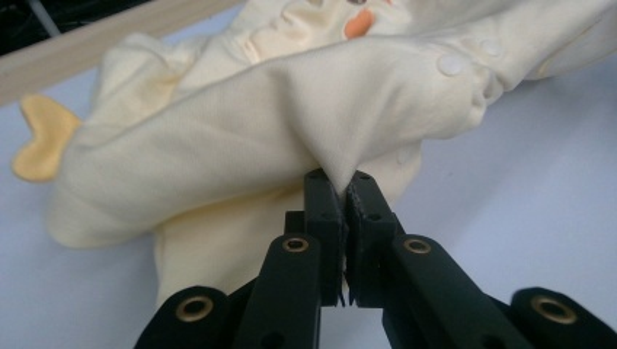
From the look of it, the spot at (x=476, y=162) is 212 mm from the camera.
From the look of it, the spot at (x=547, y=234) is 185 mm from the camera.
From the look of it, the spot at (x=60, y=28) is 1359 mm from the camera.
From the look of it, the spot at (x=157, y=60) is 186 mm from the camera.
From the look of it, the spot at (x=370, y=101) is 101 mm from the camera.
From the look of it, the spot at (x=124, y=189) is 105 mm from the camera.
The Euclidean distance from the spot at (x=547, y=234) to the spot at (x=124, y=189) measures 220 mm.
The spot at (x=376, y=259) sits 77 mm from the camera.
